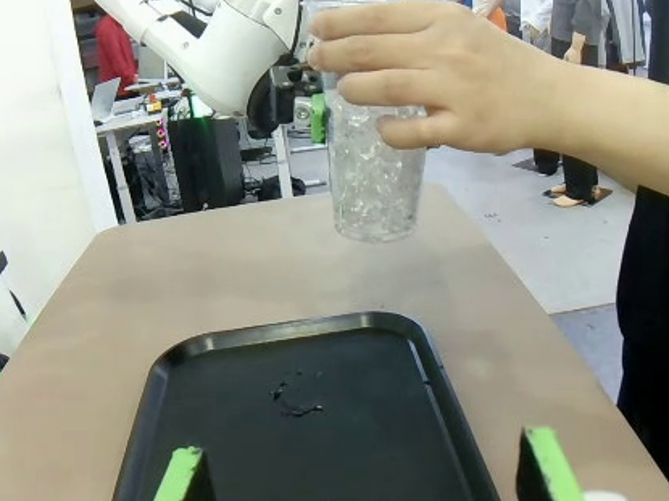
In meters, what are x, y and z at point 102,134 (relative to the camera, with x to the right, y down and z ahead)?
(-1.192, -0.607, 2.836)

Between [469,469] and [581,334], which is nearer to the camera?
[469,469]

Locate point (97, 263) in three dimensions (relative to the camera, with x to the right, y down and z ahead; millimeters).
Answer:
(-354, 18, 831)

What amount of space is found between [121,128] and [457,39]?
2770 mm

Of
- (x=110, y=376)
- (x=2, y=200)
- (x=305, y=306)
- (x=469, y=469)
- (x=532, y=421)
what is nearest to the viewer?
(x=469, y=469)

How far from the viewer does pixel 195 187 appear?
3.21 metres

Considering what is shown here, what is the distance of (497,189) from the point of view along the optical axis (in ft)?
12.30

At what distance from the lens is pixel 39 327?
0.66m

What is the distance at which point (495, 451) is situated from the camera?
0.39 metres

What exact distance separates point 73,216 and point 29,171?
0.708 feet

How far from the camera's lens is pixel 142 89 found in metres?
3.36

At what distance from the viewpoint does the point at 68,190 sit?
1.81 meters

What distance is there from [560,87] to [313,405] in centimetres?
30.5

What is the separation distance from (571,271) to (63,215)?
218.1cm

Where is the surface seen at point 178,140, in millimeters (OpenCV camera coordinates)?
(-838, -595, 3056)

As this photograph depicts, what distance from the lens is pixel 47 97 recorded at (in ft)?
5.48

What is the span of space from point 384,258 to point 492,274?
137 mm

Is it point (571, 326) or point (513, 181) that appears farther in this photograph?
point (513, 181)

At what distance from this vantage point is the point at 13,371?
0.57 metres

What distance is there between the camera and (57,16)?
1.63 meters

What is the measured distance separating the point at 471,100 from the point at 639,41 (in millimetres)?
4681

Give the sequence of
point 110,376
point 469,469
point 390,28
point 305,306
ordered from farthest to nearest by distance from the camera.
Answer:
point 305,306, point 110,376, point 469,469, point 390,28
